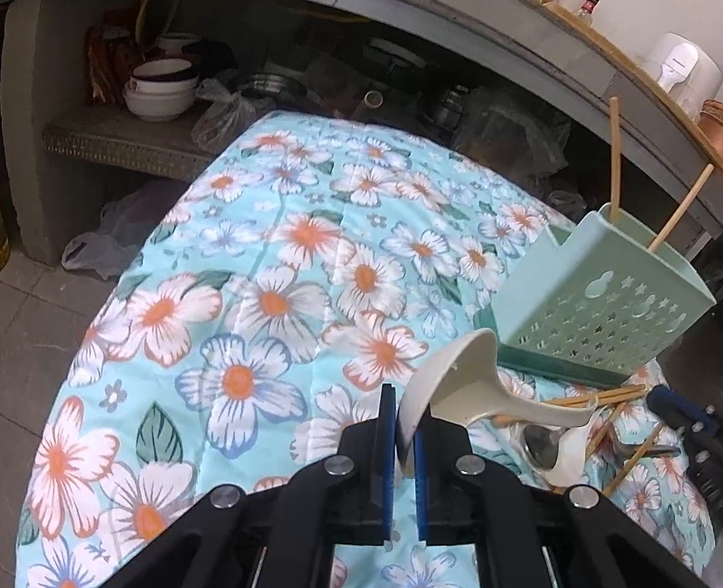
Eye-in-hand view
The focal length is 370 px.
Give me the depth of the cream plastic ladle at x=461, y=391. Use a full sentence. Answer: Measured from the camera, the cream plastic ladle at x=461, y=391 is 14.2 cm away.
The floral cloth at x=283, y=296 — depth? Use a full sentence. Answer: The distance from the camera to the floral cloth at x=283, y=296 comes out to 21.8 cm.
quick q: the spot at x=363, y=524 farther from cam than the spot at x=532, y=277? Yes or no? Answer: No
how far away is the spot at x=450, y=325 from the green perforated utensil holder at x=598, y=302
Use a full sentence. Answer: A straight line from the green perforated utensil holder at x=598, y=302 to the spot at x=450, y=325 would be 11.4 cm long.
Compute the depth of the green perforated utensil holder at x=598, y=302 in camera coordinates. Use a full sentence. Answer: In this image, the depth of the green perforated utensil holder at x=598, y=302 is roughly 21.8 cm.
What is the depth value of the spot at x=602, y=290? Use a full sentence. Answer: Measured from the camera, the spot at x=602, y=290 is 20.9 cm away.
